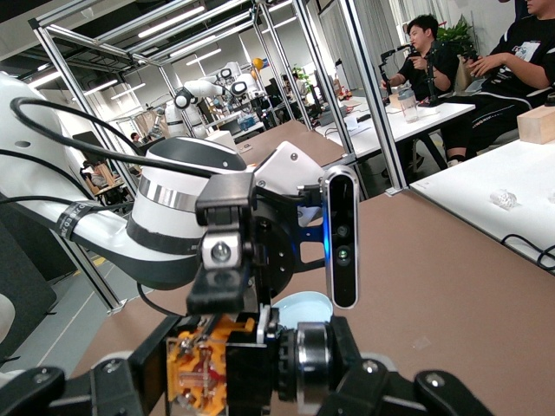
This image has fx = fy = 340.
Which is closer to the camera if you compare the surface at (532, 274) and the surface at (274, 176)?
The surface at (274, 176) is closer to the camera.
I want the one farther from the camera, the surface at (412, 373) or the surface at (473, 196).
It would be the surface at (473, 196).
How far does the surface at (285, 294) lie from the point of view of this shot?
I'd say 92.4 cm.
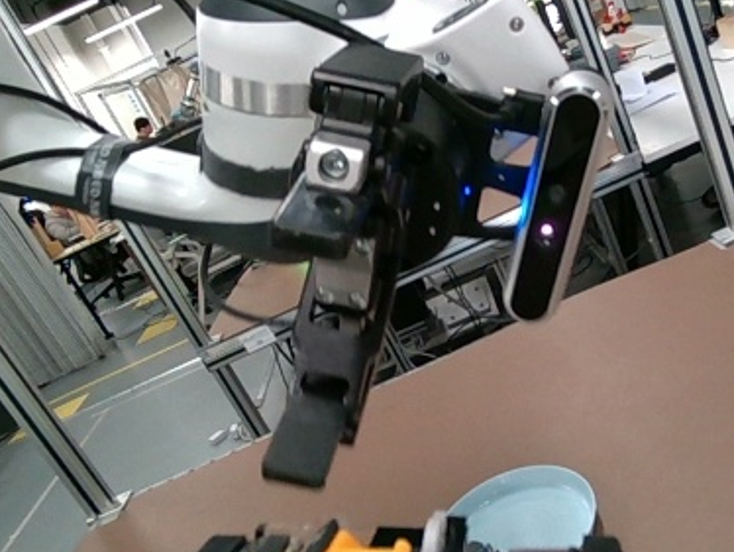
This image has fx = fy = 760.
Which is closer to the camera if you compare the surface at (471, 429) and the surface at (579, 2)?
The surface at (471, 429) is closer to the camera.
I want the one farther from the camera, the surface at (727, 305) or the surface at (505, 366).
It would be the surface at (505, 366).
How far does the surface at (534, 167) lie from the point of view of this shot?
I'd say 28.9 cm.
